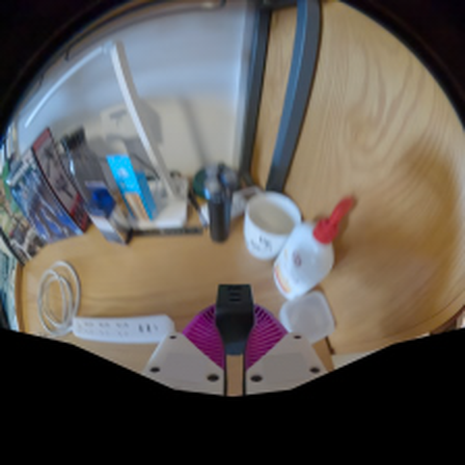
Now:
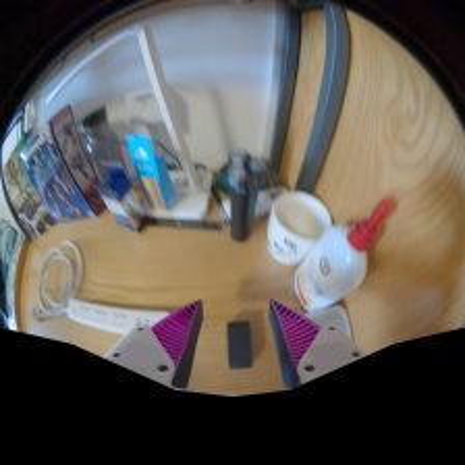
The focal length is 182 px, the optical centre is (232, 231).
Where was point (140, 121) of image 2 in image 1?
[116, 137]
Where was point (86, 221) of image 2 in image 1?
[74, 239]
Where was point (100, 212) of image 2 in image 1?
[87, 229]
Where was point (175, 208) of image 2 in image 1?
[157, 218]
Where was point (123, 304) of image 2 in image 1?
[123, 313]
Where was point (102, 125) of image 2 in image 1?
[82, 146]
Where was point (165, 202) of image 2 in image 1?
[148, 214]
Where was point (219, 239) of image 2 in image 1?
[200, 243]
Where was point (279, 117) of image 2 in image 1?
[247, 121]
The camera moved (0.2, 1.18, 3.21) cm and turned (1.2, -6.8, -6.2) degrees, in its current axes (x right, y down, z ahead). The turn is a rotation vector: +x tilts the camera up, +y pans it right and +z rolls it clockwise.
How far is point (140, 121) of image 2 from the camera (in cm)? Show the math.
In image 1: (116, 137)
Lens distortion: too large to triangulate
Estimated depth ≈ 30.7 cm
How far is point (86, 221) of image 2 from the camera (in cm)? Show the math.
In image 1: (74, 239)
Lens distortion: too large to triangulate
Estimated depth ≈ 36.0 cm
